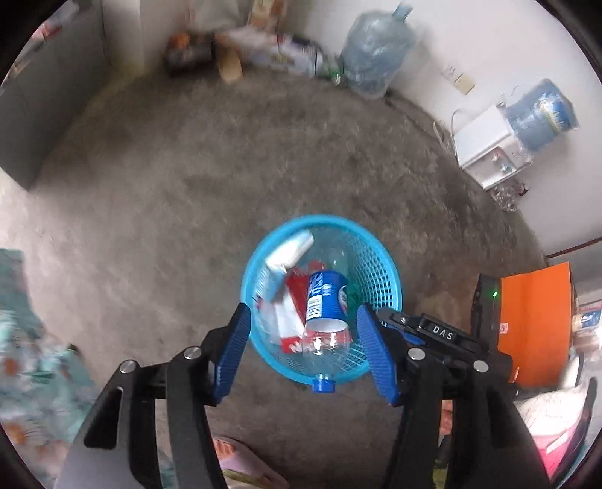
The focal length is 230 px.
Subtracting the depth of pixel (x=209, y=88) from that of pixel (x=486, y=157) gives 208 millimetres.
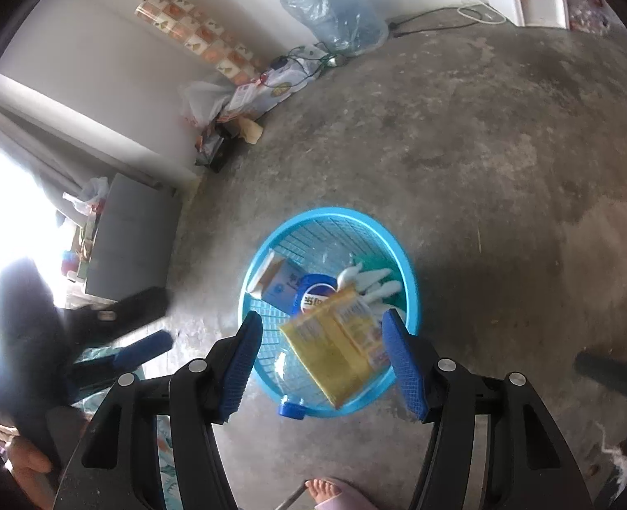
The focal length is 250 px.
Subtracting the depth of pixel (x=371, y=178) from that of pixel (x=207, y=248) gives 329 millimetres.
